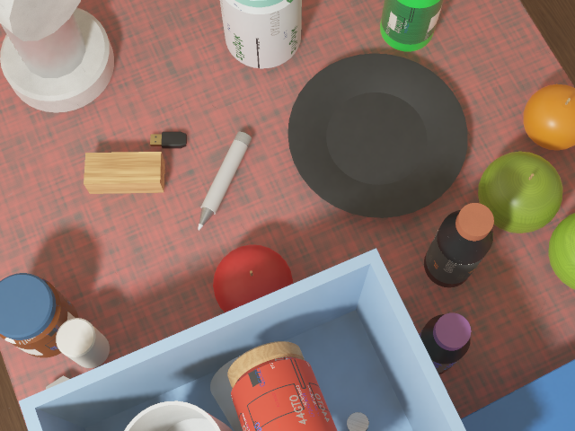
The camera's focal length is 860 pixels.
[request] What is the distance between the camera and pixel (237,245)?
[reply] 87.0cm
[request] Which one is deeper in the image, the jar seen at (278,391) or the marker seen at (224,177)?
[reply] the marker
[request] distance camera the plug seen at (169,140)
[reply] 89.8cm
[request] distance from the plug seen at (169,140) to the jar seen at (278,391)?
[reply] 33.3cm
